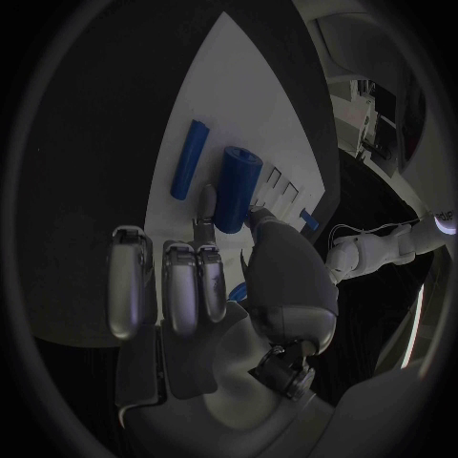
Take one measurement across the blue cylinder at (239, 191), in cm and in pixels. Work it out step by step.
Real size ≈ 2.9 cm
Endpoints: (217, 187), (252, 194)
Size in pixels = √((252 - 217)² + (194 - 187)²) = 36 px
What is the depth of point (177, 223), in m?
0.12
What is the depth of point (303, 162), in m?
0.18
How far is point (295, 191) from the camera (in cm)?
17.2
